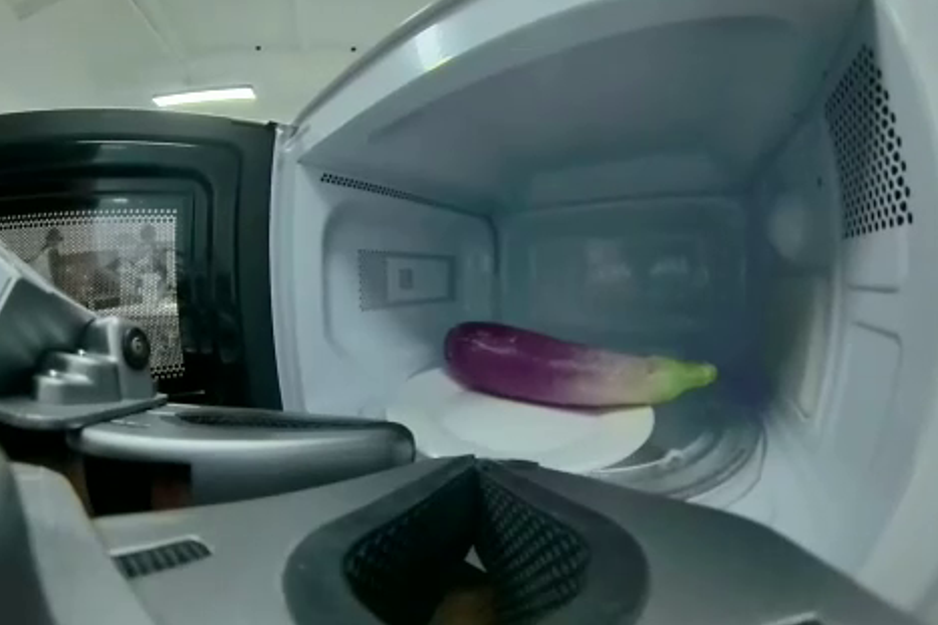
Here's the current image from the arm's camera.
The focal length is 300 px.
How wide must the gripper open to fit around the eggplant?
A) 15 cm B) 7 cm C) 3 cm
-> C) 3 cm
please estimate depth for the white plate
A) 70 cm B) 27 cm C) 17 cm D) 43 cm
-> C) 17 cm
